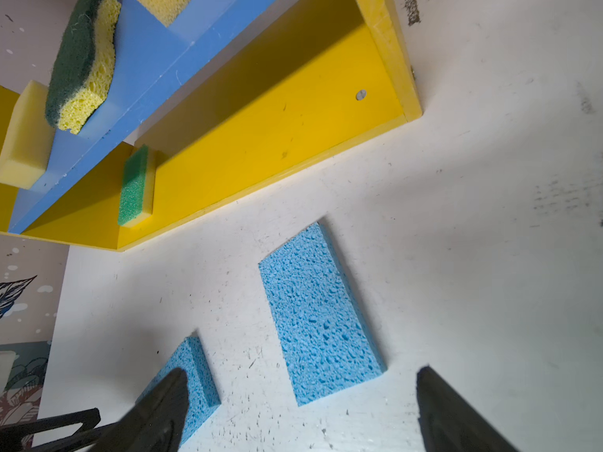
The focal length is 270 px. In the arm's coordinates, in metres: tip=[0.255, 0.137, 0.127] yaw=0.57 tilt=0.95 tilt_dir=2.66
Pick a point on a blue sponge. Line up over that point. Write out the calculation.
Blue sponge: pixel (331, 353)
Spot straight below the gripper: (395, 350)
Error right in the picture ~ -0.043 m
Error up in the picture ~ -0.003 m
Picture right, in the arm's axes = (cos(yaw), sin(yaw)) = (cos(0.57), sin(0.57)) = (0.842, 0.540)
Picture up, in the arm's axes = (-sin(yaw), cos(yaw)) = (-0.540, 0.842)
Move = error right * picture right + error up * picture up = -0.043 * (0.842, 0.540) + (-0.003) * (-0.540, 0.842) = (-0.035, -0.026) m
Goal = tip + move = (0.255, 0.137) + (-0.035, -0.026) = (0.220, 0.111) m
Length of the move = sqrt((-0.035)**2 + (-0.026)**2) = 0.044 m
Lined up before the move (within 0.02 m)? 0.044 >= 0.02, so no
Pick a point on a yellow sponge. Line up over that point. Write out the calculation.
Yellow sponge: pixel (27, 146)
Spot straight below the gripper: (395, 350)
Error right in the picture ~ -0.320 m
Error up in the picture ~ 0.187 m
Picture right, in the arm's axes = (cos(yaw), sin(yaw)) = (cos(0.57), sin(0.57)) = (0.842, 0.540)
Picture up, in the arm's axes = (-sin(yaw), cos(yaw)) = (-0.540, 0.842)
Move = error right * picture right + error up * picture up = -0.320 * (0.842, 0.540) + 0.187 * (-0.540, 0.842) = (-0.370, -0.015) m
Goal = tip + move = (0.255, 0.137) + (-0.370, -0.015) = (-0.115, 0.122) m
Length of the move = sqrt((-0.370)**2 + (-0.015)**2) = 0.370 m
Lined up before the move (within 0.02 m)? 0.370 >= 0.02, so no
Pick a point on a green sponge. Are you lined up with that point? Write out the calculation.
Green sponge: pixel (137, 189)
Spot straight below the gripper: (395, 350)
Error right in the picture ~ -0.361 m
Error up in the picture ~ 0.202 m
Picture right, in the arm's axes = (cos(yaw), sin(yaw)) = (cos(0.57), sin(0.57)) = (0.842, 0.540)
Picture up, in the arm's axes = (-sin(yaw), cos(yaw)) = (-0.540, 0.842)
Move = error right * picture right + error up * picture up = -0.361 * (0.842, 0.540) + 0.202 * (-0.540, 0.842) = (-0.413, -0.025) m
Goal = tip + move = (0.255, 0.137) + (-0.413, -0.025) = (-0.158, 0.112) m
Length of the move = sqrt((-0.413)**2 + (-0.025)**2) = 0.414 m
Lined up (within 0.02 m)? 0.414 >= 0.02, so no
